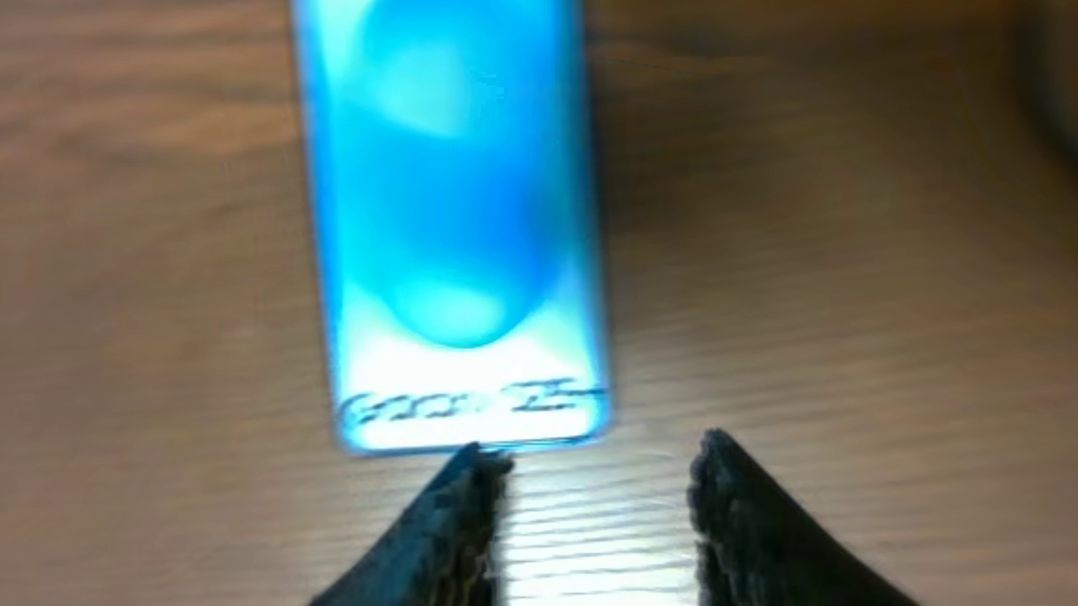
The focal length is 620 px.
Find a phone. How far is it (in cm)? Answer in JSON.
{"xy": [444, 86], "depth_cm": 15.8}
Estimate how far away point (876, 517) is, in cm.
16.8
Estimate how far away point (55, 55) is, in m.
0.177
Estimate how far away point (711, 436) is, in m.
0.169
